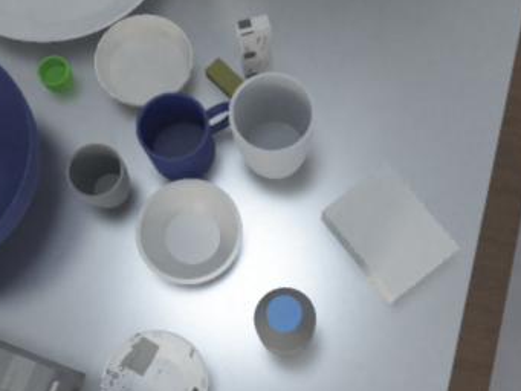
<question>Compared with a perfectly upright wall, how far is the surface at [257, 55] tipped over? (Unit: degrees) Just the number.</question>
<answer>0</answer>
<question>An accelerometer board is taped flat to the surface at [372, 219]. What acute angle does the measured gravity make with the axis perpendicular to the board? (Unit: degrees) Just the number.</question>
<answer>0</answer>
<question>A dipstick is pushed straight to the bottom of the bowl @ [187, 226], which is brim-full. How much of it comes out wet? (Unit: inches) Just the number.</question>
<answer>1.1</answer>
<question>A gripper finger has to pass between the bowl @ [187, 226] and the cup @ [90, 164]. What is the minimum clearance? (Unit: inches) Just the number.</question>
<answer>0.9</answer>
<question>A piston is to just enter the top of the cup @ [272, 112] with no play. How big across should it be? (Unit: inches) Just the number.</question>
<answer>2.9</answer>
